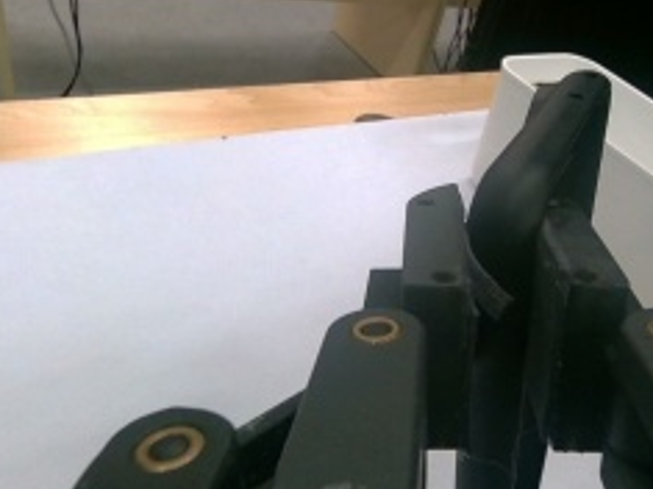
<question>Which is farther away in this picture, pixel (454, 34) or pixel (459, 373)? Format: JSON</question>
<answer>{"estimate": "pixel (454, 34)"}</answer>
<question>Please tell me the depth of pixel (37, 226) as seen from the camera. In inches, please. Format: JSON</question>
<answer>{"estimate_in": 13.3}</answer>
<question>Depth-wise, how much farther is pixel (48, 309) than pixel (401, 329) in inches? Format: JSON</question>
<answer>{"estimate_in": 8.9}</answer>
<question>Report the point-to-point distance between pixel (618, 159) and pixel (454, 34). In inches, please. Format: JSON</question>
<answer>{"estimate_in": 67.3}</answer>
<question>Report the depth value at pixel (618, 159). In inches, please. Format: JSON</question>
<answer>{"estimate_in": 12.5}</answer>
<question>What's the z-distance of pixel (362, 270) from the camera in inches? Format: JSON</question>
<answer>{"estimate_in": 13.8}</answer>
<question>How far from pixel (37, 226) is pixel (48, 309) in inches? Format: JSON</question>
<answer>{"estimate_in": 2.4}</answer>
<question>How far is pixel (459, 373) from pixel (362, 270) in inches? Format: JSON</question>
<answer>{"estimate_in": 10.7}</answer>
